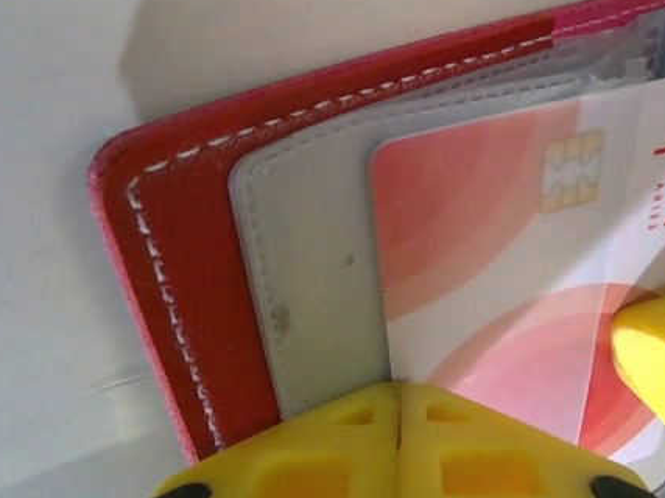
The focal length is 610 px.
Operator: For a student exercise: find the displacement, in the gripper frame, from the fingertips to the pale pink-white credit card at (514, 227). No need to be exact. Answer in a sentence.
Robot: Getting the fingertips onto the pale pink-white credit card at (514, 227) requires moving 2 centimetres to the right, 3 centimetres up and 0 centimetres forward.
